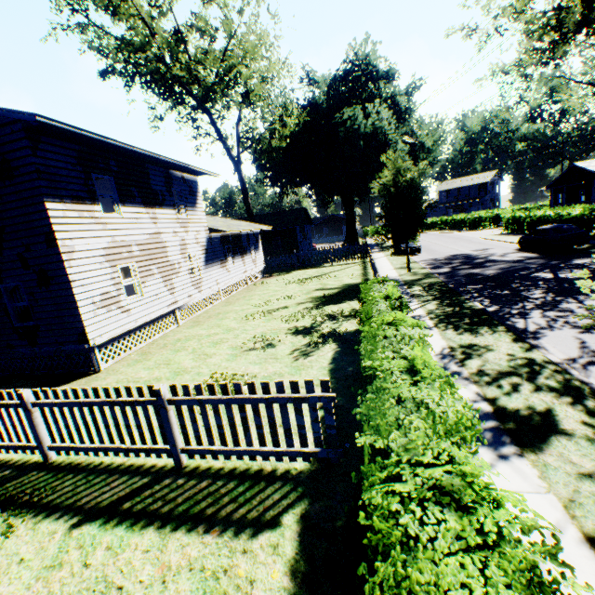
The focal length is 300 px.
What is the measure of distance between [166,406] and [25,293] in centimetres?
922

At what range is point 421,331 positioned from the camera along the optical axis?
17.7 ft

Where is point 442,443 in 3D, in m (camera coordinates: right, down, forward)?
(1.38, 1.39, 2.81)

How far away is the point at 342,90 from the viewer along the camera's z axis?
4369 centimetres

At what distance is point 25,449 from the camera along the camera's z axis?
20.8 feet

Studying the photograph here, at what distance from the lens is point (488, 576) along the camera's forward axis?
187 centimetres

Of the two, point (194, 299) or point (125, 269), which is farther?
point (194, 299)

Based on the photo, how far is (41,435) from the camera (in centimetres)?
609

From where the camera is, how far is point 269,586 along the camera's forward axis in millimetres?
3424

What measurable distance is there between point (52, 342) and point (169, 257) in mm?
6210

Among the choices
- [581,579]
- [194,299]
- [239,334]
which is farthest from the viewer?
[194,299]

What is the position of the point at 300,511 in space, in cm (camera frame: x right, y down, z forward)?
(5, 308, 427)

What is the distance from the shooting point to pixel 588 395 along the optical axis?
220 inches

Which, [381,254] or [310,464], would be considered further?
[381,254]

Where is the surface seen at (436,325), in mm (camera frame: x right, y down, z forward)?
(4694, 958, 10047)

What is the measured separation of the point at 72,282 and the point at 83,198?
3130mm

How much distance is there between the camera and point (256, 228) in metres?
24.9

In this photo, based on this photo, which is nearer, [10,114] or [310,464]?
[310,464]

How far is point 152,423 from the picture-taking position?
18.1ft

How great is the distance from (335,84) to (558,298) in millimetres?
42810

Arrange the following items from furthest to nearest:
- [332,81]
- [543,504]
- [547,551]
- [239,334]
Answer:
[332,81], [239,334], [543,504], [547,551]

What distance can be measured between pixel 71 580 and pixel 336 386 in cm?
549

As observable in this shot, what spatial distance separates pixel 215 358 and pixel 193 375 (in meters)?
1.19
